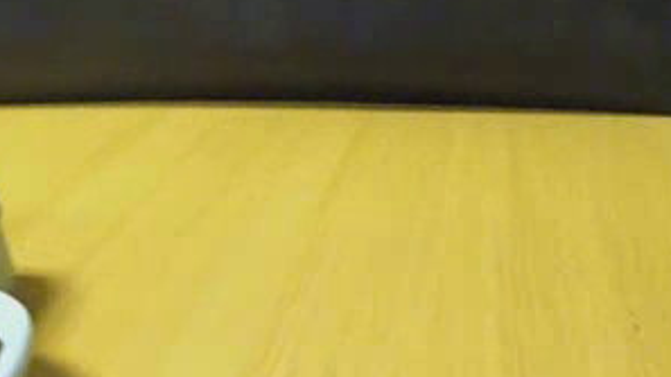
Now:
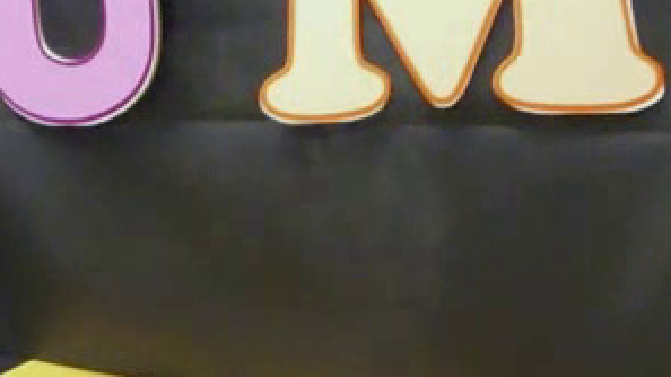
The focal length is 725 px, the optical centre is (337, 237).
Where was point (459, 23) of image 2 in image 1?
out of view
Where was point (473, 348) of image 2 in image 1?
[259, 21]
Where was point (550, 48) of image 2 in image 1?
out of view
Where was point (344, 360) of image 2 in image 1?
[135, 49]
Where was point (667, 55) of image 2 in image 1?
out of view
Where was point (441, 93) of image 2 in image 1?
out of view
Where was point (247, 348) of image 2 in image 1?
[44, 53]
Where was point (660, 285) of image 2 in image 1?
out of view
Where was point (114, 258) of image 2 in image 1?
out of view
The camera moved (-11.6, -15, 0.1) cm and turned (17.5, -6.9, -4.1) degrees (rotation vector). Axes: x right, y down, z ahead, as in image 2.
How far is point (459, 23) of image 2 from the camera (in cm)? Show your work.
Same point in image 1: out of view, so can't triangulate
Depth ~ 63.3 cm
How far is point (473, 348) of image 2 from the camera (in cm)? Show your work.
Same point in image 1: (259, 21)
Lens distortion: too large to triangulate
Depth ~ 70.0 cm
